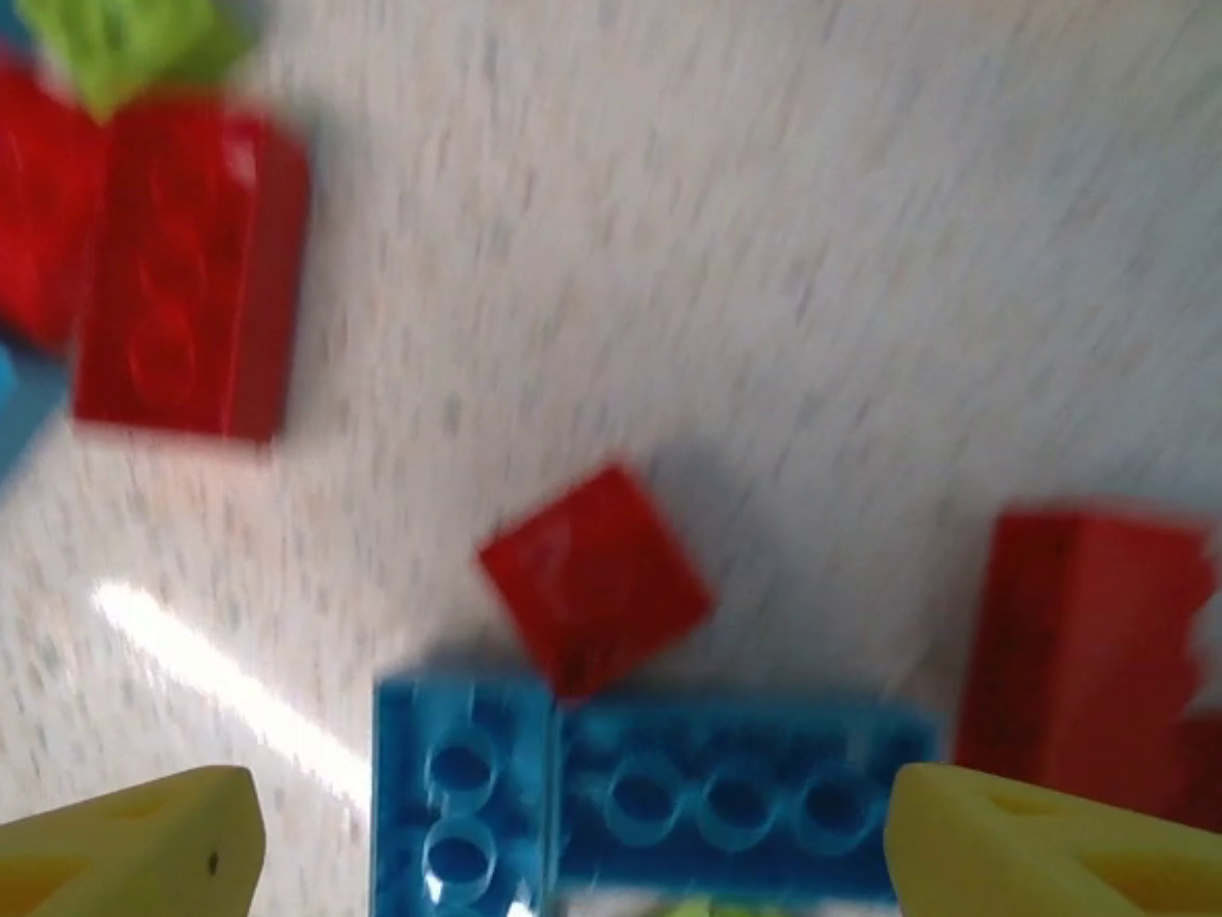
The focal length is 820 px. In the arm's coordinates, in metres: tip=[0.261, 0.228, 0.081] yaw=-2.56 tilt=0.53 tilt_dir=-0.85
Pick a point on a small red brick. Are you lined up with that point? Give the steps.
Small red brick: at (593, 568)
Going straight down, the gripper lands at: (593, 720)
Error right in the image ≈ 0.001 m
Error up in the image ≈ 0.027 m
Image right, in the arm's axes = (cos(yaw), sin(yaw)) = (cos(-2.56), sin(-2.56)) = (-0.836, -0.549)
Image up, in the arm's axes = (-sin(yaw), cos(yaw)) = (0.549, -0.836)
Move = error right × image right + error up × image up = 0.001 × (-0.836, -0.549) + 0.027 × (0.549, -0.836) = (0.014, -0.023) m
New position = tip + move = (0.261, 0.228) + (0.014, -0.023) = (0.275, 0.205) m
Distance to move = √(0.014² + (-0.023)²) = 0.027 m
Lined up (within 0.02 m)? 0.027 ≥ 0.02, so no
